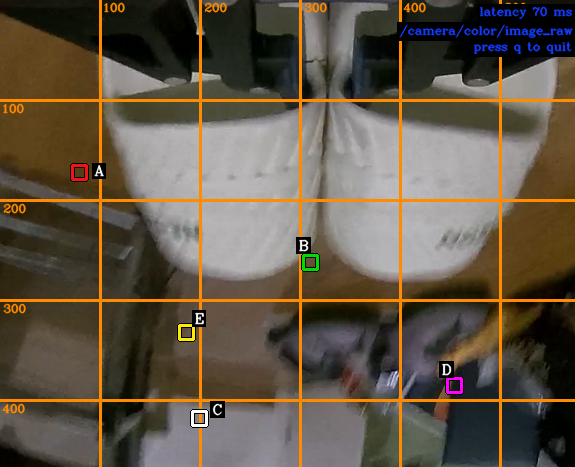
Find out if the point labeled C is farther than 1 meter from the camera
Yes

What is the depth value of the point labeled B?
Around 0.431 meters

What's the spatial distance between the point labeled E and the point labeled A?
Around 0.678 meters

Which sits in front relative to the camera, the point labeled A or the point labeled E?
The point labeled A

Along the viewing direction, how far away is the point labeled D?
Around 0.640 meters

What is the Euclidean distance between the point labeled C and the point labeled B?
Around 1.591 meters

